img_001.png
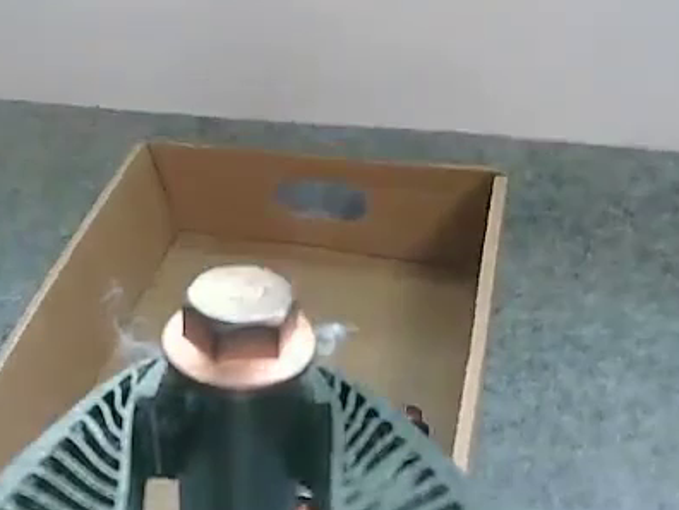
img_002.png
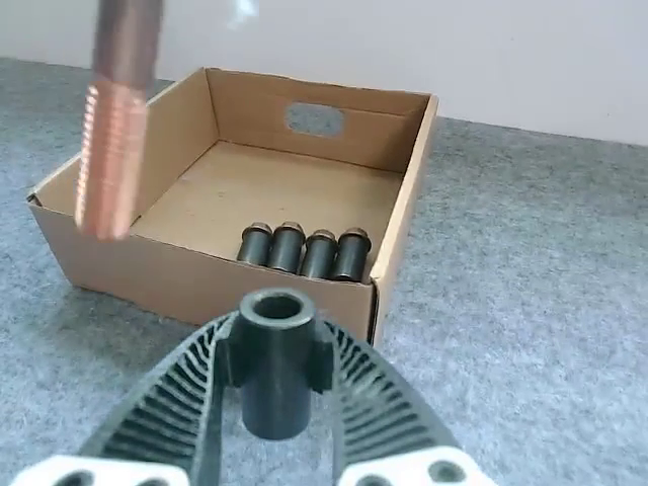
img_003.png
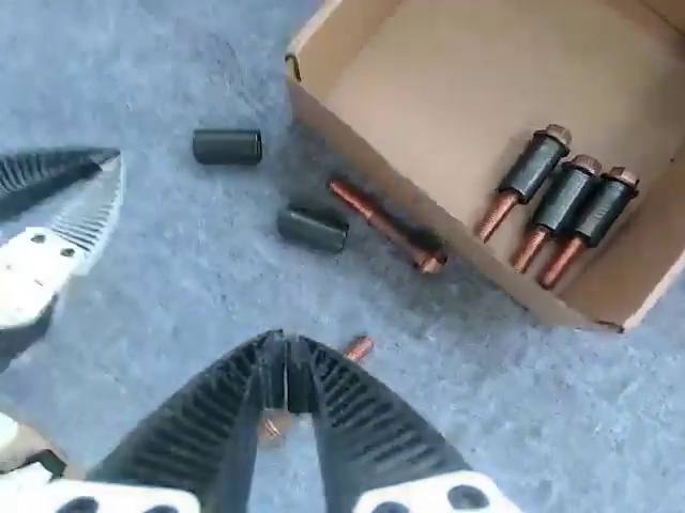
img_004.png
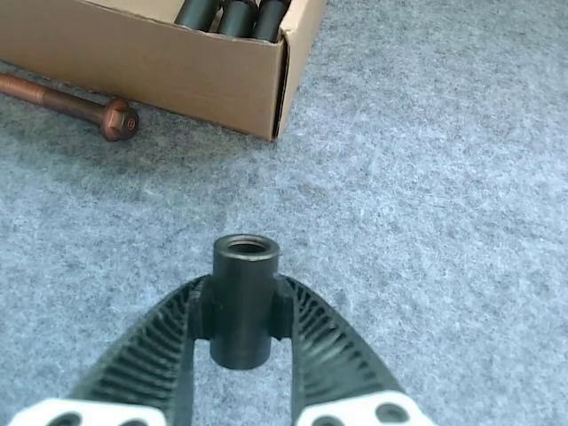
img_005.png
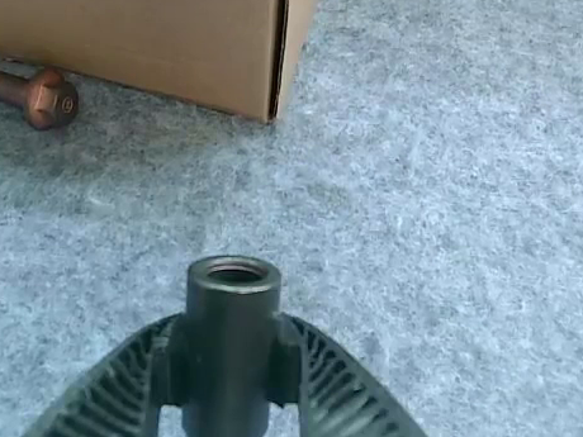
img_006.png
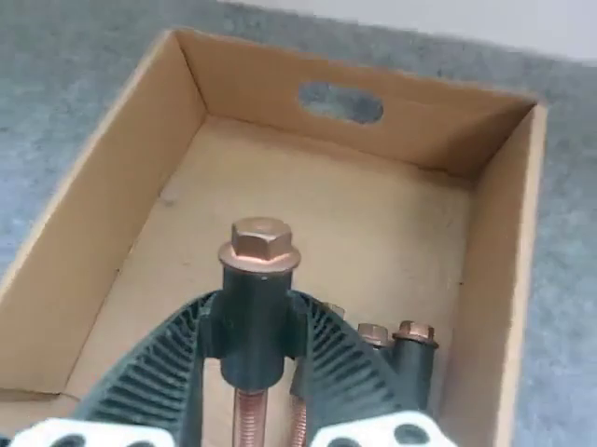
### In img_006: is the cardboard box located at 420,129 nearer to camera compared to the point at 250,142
Yep.

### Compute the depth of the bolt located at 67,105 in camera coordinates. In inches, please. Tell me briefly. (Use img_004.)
Roughly 7.5 inches.

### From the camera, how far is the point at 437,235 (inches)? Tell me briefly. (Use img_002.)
About 12.7 inches.

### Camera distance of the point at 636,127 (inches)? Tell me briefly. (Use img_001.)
It's roughly 17.7 inches from the lens.

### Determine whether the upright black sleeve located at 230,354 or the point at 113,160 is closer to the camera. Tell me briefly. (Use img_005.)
the upright black sleeve located at 230,354

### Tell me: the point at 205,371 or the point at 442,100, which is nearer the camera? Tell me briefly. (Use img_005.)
The point at 205,371 is closer to the camera.

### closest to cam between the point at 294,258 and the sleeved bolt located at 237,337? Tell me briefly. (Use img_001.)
Pretty sure it's the sleeved bolt located at 237,337.

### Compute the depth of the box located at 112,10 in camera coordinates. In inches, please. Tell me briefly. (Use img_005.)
Depth: 6.6 inches.

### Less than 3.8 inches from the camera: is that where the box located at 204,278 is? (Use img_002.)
Nope.

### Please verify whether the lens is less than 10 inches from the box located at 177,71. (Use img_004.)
Yep.

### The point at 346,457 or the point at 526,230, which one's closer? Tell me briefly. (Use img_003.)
The point at 346,457 is closer to the camera.

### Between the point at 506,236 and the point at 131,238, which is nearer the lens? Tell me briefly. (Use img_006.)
The point at 506,236 is closest.

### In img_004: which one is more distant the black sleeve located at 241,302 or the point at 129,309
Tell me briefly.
The point at 129,309.

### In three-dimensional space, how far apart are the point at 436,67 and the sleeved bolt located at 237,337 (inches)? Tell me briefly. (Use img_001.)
Around 14.6 inches, point to point.

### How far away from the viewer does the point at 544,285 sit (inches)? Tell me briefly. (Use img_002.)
The camera is 11.3 inches from the point at 544,285.

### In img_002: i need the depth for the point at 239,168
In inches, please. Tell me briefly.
That's 14.8 inches.

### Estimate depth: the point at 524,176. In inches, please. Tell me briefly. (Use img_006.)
Around 7.0 inches.

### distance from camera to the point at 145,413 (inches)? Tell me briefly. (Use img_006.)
Depth: 3.1 inches.

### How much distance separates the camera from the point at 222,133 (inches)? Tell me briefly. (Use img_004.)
8.1 inches or so.

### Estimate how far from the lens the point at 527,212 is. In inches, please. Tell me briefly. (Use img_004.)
It's 8.0 inches away.

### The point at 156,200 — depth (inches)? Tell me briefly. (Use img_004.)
It's roughly 7.3 inches from the lens.

